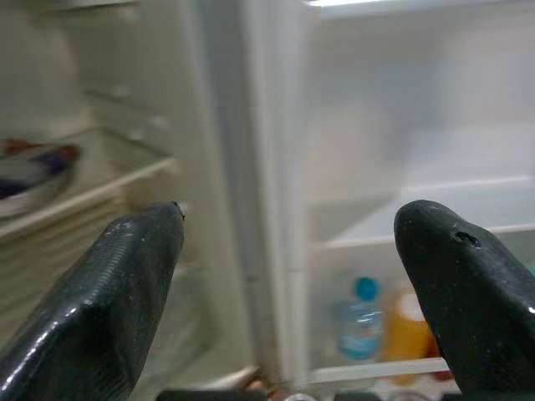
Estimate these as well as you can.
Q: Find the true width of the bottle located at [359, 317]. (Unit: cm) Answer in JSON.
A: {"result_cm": 6.0}
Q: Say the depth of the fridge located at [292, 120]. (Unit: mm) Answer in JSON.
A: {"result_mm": 243}
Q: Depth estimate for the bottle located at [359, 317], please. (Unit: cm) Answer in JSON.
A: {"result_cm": 44.5}
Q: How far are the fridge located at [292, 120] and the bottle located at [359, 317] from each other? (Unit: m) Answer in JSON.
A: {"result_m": 0.309}
